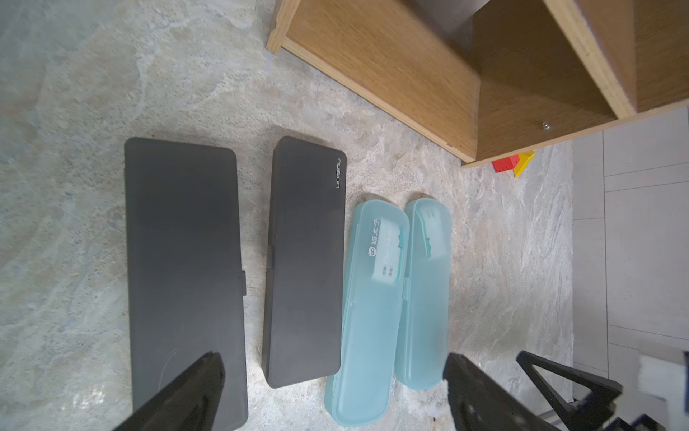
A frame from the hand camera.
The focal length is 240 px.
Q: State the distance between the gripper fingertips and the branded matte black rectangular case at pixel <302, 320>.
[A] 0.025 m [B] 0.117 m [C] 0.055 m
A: B
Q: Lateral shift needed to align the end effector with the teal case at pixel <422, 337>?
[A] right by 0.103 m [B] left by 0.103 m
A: A
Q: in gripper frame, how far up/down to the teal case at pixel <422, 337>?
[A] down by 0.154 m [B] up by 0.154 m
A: A
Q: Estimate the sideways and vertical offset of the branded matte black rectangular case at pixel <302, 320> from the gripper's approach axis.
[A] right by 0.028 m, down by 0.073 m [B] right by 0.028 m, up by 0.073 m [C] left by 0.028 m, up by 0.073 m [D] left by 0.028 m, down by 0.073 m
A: D
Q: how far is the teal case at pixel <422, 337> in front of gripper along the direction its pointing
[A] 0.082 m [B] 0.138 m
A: B
